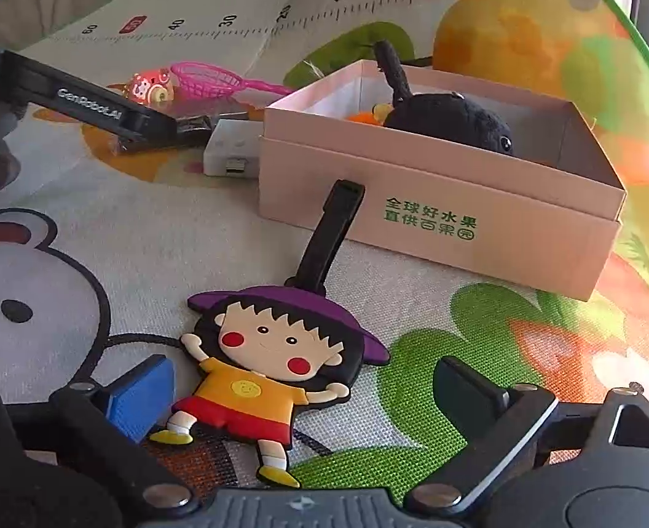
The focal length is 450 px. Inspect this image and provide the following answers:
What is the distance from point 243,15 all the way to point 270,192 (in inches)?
19.79

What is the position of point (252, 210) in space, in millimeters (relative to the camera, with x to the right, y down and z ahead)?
(-44, -33, 277)

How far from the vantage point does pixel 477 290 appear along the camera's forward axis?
23.8 cm

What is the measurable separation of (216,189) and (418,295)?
15.0 cm

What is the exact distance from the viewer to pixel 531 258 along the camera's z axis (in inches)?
8.79

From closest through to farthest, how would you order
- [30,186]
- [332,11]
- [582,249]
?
[582,249] → [30,186] → [332,11]

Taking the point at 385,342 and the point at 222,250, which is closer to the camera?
the point at 385,342

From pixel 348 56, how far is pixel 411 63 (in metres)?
0.086

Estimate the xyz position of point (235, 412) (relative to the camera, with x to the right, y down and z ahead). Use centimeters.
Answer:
(-3.1, 5.1, 15.1)

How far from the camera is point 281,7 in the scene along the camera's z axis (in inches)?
23.63

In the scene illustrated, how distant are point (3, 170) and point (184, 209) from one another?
0.375 feet

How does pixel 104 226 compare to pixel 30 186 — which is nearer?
pixel 104 226

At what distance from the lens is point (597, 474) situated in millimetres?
55

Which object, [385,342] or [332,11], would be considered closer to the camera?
[385,342]

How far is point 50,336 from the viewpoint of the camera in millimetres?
171

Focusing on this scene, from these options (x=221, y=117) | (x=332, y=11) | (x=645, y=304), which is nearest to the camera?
(x=645, y=304)

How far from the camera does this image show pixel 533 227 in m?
0.214

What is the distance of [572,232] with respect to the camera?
0.208 metres

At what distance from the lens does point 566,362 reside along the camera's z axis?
0.200 meters

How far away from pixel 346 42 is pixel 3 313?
18.50 inches

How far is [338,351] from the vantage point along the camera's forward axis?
0.601ft

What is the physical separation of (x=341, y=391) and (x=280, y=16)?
0.586m

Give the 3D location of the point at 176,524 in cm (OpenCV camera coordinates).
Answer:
(-1.8, 3.2, 4.7)
